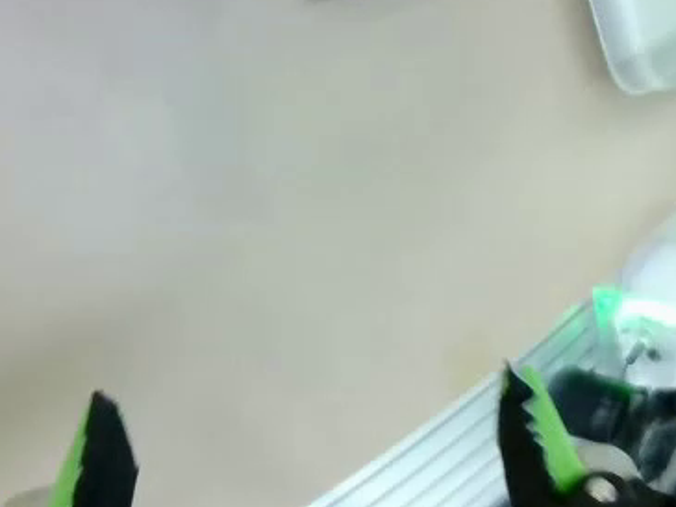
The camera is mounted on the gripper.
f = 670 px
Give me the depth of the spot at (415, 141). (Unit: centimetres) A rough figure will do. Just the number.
39
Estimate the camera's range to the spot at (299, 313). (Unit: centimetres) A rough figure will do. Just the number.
36
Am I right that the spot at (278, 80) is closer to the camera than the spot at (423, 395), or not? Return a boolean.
True
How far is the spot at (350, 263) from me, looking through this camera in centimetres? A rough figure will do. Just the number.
38
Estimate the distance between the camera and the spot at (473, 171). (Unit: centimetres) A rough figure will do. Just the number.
42
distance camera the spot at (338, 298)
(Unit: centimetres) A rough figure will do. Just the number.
38
